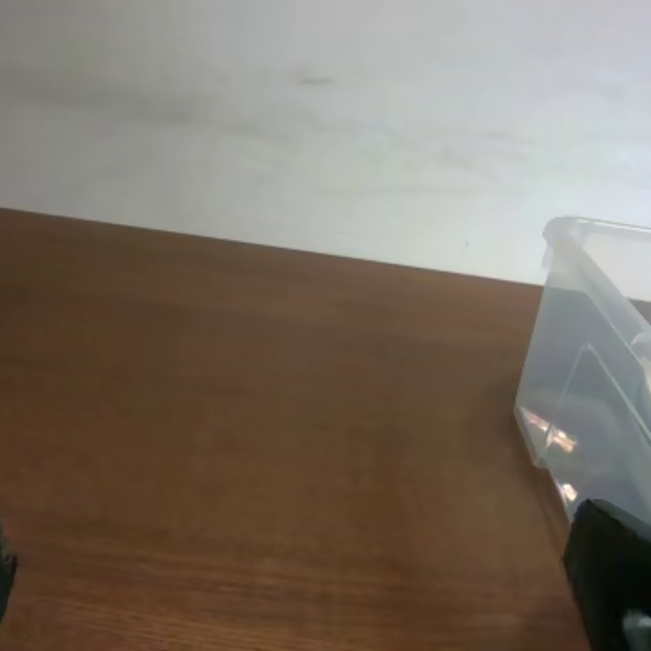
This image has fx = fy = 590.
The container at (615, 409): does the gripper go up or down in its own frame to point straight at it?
The gripper should go down.
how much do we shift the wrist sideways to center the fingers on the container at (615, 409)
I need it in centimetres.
Best guess: 15.7 centimetres right.
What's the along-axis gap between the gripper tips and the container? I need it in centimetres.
Estimated 16.8 centimetres.
